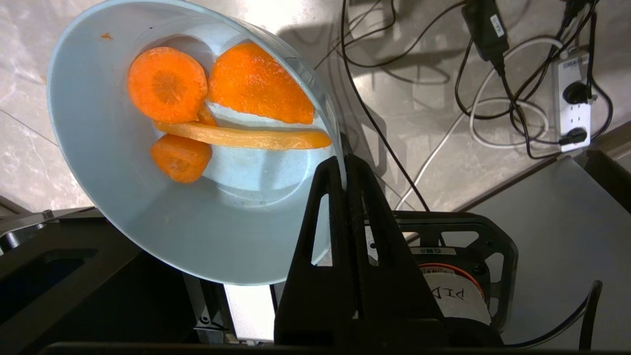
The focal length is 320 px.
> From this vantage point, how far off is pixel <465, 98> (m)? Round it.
0.71
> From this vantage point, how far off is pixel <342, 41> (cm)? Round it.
68
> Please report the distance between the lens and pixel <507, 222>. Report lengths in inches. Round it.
30
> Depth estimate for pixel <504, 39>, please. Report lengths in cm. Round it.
61
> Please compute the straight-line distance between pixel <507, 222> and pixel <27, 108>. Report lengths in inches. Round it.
49
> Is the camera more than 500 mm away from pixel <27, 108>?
Yes
